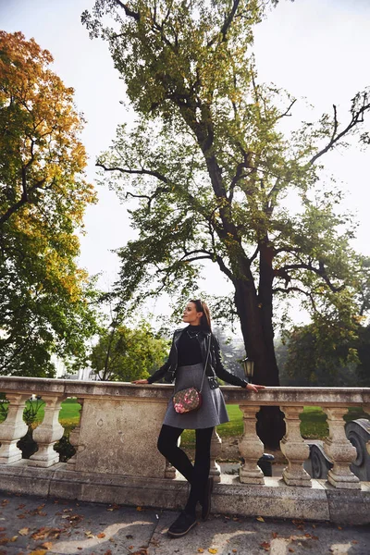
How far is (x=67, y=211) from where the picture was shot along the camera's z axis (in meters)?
14.7

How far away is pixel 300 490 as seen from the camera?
2975mm

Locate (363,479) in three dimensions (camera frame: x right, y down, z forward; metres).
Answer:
(2.76, 3.13, 4.58)

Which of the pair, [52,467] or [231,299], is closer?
[52,467]

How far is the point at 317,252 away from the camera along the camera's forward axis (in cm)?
1071

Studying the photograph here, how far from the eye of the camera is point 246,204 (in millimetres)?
10602

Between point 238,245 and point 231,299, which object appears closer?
point 238,245

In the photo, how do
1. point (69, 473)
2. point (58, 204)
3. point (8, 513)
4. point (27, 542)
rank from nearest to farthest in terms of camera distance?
1. point (27, 542)
2. point (8, 513)
3. point (69, 473)
4. point (58, 204)

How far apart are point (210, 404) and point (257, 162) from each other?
30.4 ft

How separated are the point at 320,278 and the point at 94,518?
14417 millimetres

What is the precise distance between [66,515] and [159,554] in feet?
3.53

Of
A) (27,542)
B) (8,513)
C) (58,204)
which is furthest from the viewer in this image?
(58,204)

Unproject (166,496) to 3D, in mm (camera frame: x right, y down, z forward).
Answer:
(-185, 2246, 3039)

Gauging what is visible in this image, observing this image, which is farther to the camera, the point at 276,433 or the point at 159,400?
the point at 276,433

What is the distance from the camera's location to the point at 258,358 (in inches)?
436

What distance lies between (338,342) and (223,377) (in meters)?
11.3

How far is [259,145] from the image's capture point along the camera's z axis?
981 centimetres

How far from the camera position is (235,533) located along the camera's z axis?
260 centimetres

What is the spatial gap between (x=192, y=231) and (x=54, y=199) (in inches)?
312

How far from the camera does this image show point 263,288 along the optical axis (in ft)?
41.3

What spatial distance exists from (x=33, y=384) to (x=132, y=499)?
1.71 meters

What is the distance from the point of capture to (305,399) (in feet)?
10.4

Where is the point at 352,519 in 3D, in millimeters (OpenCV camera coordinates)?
(1590, 2291, 2803)
